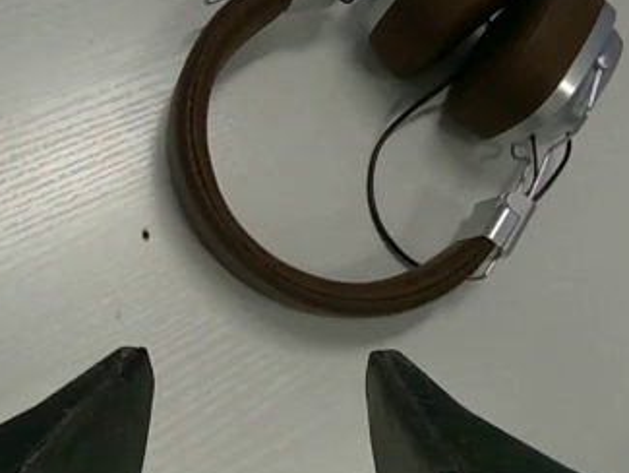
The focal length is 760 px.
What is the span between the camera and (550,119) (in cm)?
32.5

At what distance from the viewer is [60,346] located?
0.279 metres

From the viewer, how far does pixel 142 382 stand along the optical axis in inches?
5.82

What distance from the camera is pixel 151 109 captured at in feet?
1.020

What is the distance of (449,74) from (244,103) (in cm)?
10.4

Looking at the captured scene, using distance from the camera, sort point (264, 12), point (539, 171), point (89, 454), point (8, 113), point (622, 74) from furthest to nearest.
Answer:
point (622, 74), point (539, 171), point (264, 12), point (8, 113), point (89, 454)

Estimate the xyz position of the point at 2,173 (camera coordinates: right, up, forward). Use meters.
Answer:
(-0.118, 0.024, 0.284)

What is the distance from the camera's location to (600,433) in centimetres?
35.8

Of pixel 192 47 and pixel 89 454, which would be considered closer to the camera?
pixel 89 454

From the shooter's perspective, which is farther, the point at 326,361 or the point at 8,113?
the point at 326,361

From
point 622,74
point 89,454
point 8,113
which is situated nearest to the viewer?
point 89,454

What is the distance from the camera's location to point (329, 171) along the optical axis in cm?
33.5

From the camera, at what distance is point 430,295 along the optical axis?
312 mm

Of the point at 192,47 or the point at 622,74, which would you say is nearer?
the point at 192,47

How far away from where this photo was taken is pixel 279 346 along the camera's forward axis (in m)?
0.310

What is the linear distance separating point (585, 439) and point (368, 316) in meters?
0.130

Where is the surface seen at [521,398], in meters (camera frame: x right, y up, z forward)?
(0.094, -0.074, 0.346)

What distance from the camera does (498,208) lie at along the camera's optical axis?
32.2 centimetres

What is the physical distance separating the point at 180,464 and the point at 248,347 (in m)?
0.053

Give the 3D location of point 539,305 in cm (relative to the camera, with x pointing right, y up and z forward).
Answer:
(10.6, -3.3, 36.0)

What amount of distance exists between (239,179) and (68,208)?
70mm

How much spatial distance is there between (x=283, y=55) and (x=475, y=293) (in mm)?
137

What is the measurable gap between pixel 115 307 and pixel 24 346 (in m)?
0.036
